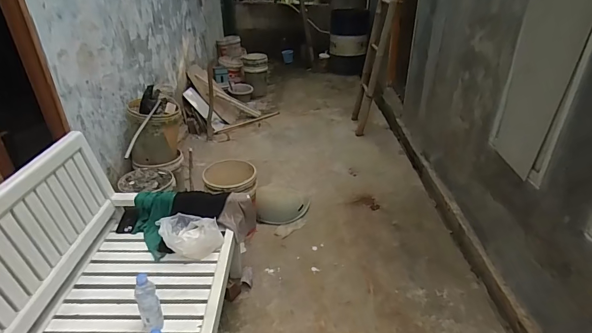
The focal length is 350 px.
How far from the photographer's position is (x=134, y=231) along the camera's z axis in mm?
1768

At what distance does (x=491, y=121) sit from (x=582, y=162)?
82.0 centimetres

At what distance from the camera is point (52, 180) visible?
1.427 m

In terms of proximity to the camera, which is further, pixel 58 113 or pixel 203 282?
pixel 58 113

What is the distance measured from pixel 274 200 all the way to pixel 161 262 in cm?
114.2

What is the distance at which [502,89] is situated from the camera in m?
2.104

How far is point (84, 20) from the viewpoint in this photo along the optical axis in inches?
80.00

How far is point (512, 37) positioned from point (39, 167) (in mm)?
2414

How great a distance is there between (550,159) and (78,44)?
8.290 feet

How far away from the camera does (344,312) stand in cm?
182.9

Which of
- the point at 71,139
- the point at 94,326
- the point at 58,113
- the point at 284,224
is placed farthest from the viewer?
the point at 284,224

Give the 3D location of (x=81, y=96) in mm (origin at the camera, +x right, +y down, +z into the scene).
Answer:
(-1195, -392, 1971)

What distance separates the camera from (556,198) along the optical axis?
5.383ft

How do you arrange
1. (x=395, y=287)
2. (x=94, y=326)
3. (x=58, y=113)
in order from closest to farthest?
(x=94, y=326) → (x=58, y=113) → (x=395, y=287)

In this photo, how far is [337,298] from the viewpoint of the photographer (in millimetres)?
1901

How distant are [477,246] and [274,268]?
1.372 meters

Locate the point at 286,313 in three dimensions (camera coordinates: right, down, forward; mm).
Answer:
(-48, 763, 1838)

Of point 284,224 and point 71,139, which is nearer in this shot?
point 71,139

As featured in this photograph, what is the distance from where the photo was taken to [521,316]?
1.841 metres

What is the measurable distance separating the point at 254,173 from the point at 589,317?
1769 millimetres

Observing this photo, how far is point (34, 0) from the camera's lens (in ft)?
5.335

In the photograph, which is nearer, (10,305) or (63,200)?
(10,305)

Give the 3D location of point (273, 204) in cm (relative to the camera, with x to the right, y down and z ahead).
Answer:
(-16.4, 28.2, 260.1)
